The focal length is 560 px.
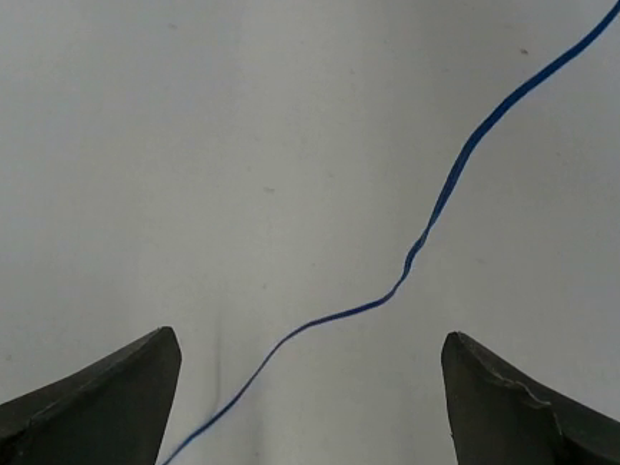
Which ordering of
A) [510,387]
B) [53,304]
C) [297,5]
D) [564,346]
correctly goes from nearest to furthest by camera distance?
1. [510,387]
2. [53,304]
3. [564,346]
4. [297,5]

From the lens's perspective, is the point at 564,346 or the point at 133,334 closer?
the point at 133,334

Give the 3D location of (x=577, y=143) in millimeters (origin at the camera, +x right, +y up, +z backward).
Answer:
(219, 72, -455)

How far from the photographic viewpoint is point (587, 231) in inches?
16.33

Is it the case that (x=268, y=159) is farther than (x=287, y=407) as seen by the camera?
Yes

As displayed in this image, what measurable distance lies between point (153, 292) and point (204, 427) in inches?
3.17

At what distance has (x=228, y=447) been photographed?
28.7cm

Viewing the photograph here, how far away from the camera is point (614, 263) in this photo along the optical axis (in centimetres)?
40.6

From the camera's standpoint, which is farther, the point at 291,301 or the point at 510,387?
the point at 291,301

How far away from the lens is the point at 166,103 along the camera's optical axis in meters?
0.380

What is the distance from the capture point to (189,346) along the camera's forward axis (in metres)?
0.308

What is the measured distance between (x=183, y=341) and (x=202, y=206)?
8.6 cm

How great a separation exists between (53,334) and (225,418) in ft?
0.330

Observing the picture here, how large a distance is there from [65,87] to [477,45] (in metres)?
0.324

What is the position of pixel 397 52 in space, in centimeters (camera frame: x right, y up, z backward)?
(6.9, 14.2, -45.4)

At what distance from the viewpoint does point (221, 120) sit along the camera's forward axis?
38.4 centimetres

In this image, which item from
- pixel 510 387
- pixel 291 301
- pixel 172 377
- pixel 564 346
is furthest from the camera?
pixel 564 346

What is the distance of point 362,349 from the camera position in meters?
0.330

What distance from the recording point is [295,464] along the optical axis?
0.954 ft

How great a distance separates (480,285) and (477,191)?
0.248ft

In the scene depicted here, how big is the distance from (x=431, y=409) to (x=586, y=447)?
0.266 meters

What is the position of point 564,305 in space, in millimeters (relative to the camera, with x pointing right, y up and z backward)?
(177, -51, -379)

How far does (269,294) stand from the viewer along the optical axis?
33.4 cm
